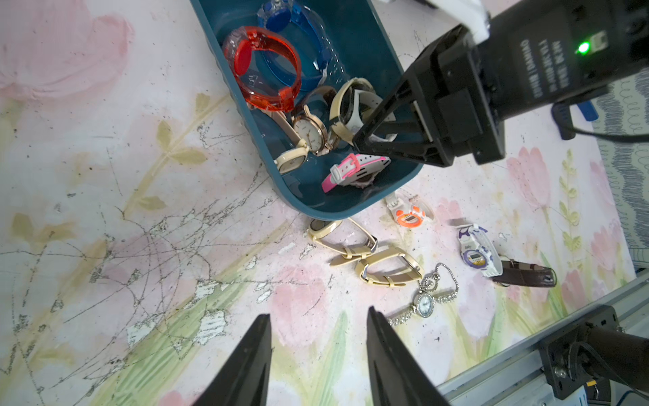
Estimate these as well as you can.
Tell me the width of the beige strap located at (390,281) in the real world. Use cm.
Around 3.8 centimetres across.
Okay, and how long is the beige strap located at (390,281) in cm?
My estimate is 5.8 centimetres.
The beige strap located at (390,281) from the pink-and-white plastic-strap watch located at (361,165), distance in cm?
Roughly 12.1 centimetres in a straight line.
